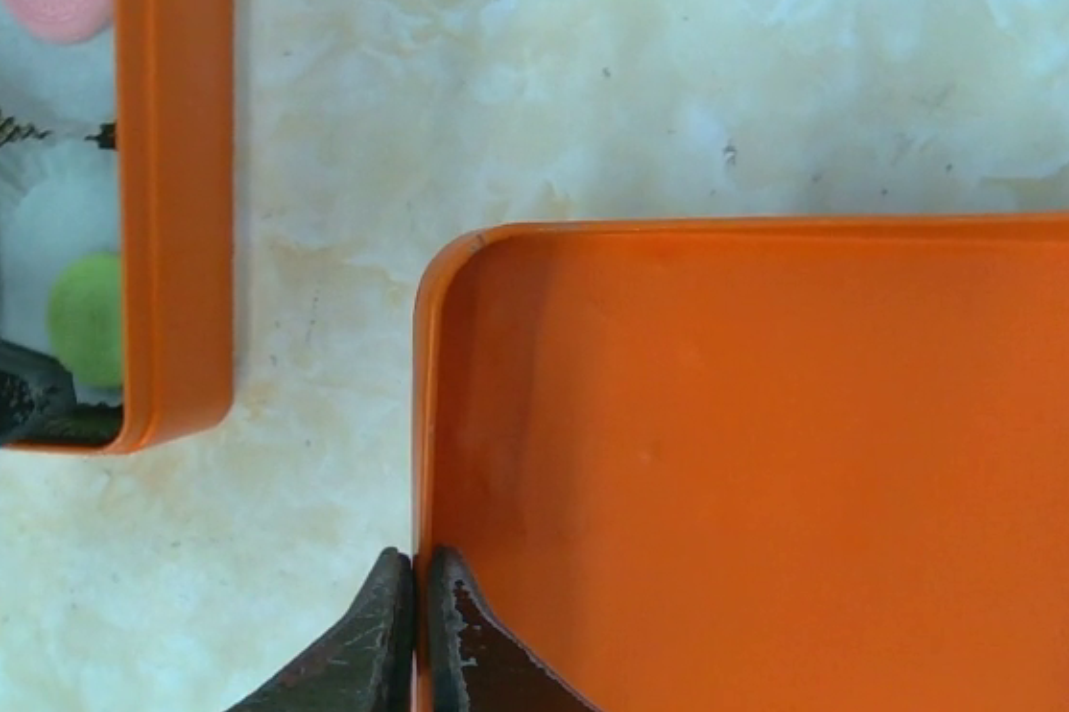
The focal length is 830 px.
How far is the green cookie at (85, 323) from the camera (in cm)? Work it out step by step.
Physical size ≈ 4.3 cm
Endpoints: (85, 256), (85, 382)
Size in the image = 382 - 256 = 126 px
Distance = focal length · physical size / size in the image = 830 · 4.3 / 126 = 28.3 cm
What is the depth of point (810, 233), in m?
0.154
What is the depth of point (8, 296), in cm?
28.9
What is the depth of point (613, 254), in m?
0.154
